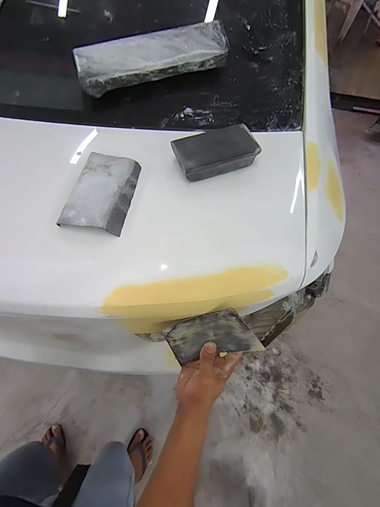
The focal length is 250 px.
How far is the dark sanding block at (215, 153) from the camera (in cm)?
42.6
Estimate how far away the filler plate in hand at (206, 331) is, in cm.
38.4
